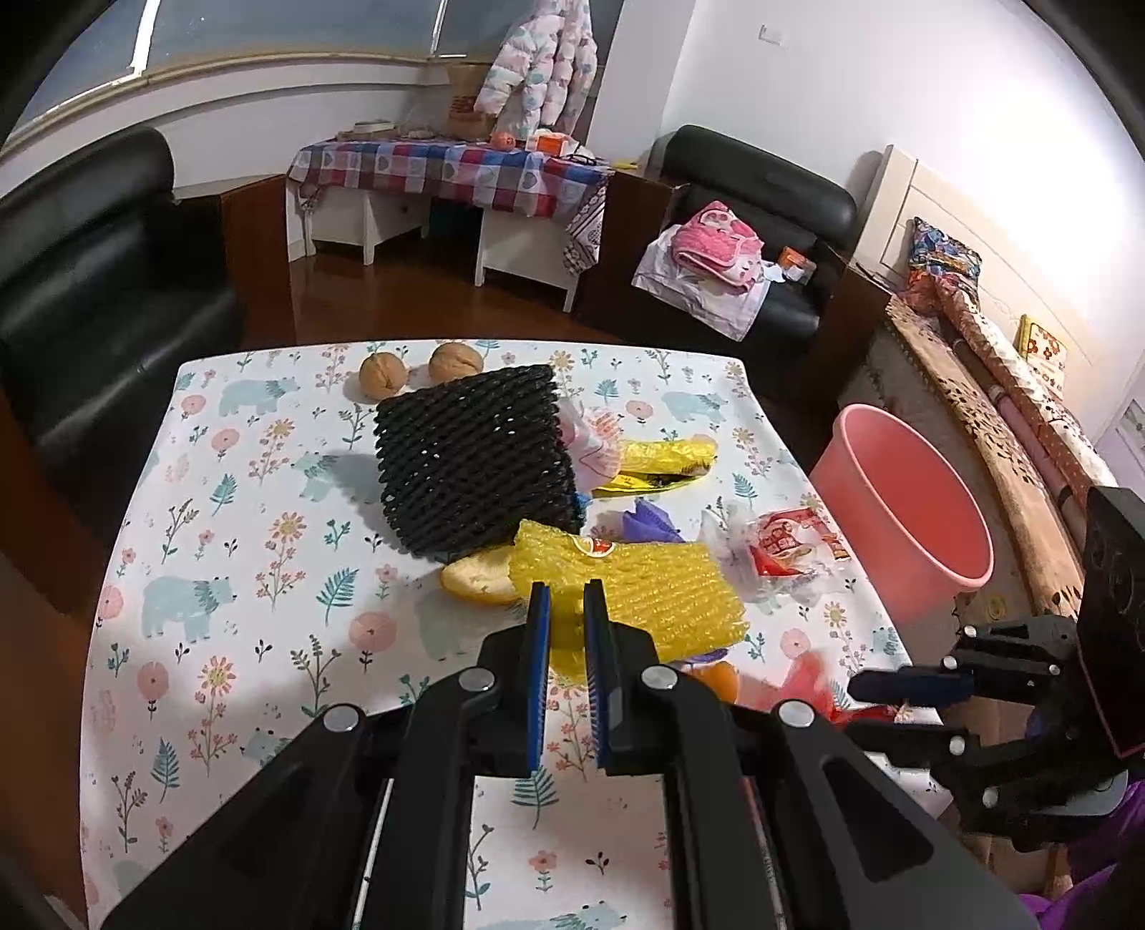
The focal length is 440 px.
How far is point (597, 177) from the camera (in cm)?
106.5
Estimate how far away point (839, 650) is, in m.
0.224
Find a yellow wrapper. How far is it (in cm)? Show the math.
Pixel: (650, 466)
Edge pixels: (655, 441), (655, 491)
Apparent size = 491 − 441 = 50 px
Actual size ≈ 3.3 cm
Depth = focal length × actual size / apparent size = 440 × 3.3 / 50 = 29.0 cm
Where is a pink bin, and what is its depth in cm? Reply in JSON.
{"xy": [924, 563], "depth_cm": 24.7}
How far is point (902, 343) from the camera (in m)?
0.910
